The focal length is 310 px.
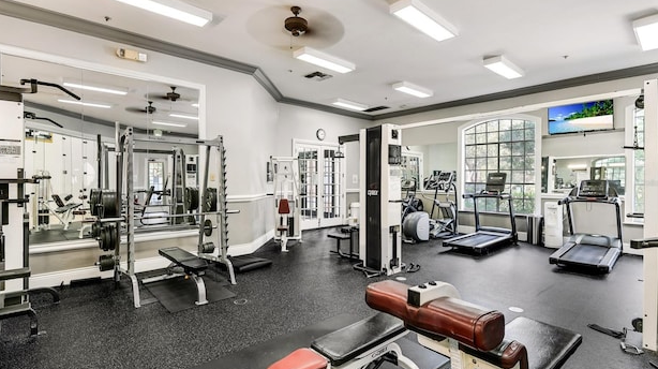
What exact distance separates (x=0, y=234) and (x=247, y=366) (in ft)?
8.76

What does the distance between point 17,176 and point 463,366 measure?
13.5ft

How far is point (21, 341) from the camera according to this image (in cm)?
272

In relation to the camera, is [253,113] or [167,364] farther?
[253,113]

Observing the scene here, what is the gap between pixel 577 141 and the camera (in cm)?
635

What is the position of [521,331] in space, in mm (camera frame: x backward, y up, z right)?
(-2564, -1217, 1591)

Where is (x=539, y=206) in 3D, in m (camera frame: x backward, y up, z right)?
(-6.82, -0.48, 4.64)

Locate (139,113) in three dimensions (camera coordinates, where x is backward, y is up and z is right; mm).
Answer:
(-4640, 1053, -2787)

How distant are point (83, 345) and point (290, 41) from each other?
13.9ft

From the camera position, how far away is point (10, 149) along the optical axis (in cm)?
300

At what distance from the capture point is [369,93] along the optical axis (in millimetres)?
7358

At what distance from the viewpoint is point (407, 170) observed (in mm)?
9378

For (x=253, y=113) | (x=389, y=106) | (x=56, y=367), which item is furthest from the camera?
(x=389, y=106)

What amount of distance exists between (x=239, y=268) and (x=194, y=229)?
1.16 m

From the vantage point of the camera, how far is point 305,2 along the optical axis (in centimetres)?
357

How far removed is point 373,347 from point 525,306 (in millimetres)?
2558

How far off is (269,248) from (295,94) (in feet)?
12.0

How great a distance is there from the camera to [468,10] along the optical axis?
370cm

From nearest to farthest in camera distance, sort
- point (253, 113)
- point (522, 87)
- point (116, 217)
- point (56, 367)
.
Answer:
point (56, 367)
point (116, 217)
point (253, 113)
point (522, 87)

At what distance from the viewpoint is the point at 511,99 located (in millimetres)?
7210

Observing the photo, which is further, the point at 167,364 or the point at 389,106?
the point at 389,106

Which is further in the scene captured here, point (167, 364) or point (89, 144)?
point (89, 144)

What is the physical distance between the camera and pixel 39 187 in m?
3.93
